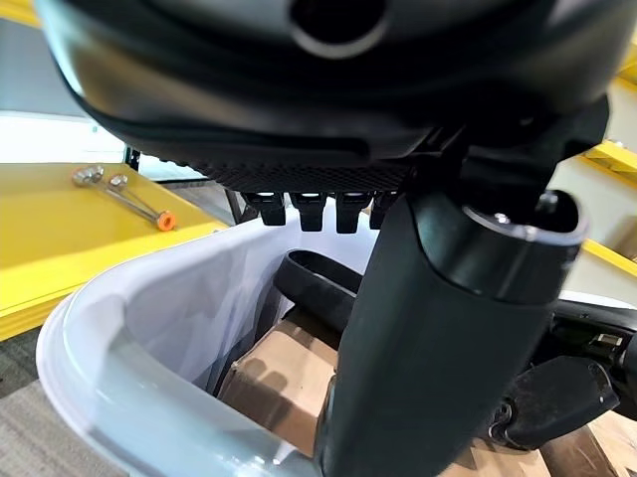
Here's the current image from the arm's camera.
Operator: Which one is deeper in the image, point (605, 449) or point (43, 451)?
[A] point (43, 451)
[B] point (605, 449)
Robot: A
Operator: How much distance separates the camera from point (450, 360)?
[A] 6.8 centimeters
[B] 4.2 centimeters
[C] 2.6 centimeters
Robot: A
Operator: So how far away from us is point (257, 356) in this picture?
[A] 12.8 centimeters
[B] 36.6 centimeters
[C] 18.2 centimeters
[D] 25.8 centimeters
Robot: D
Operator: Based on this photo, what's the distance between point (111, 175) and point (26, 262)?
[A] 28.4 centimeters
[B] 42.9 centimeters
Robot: B
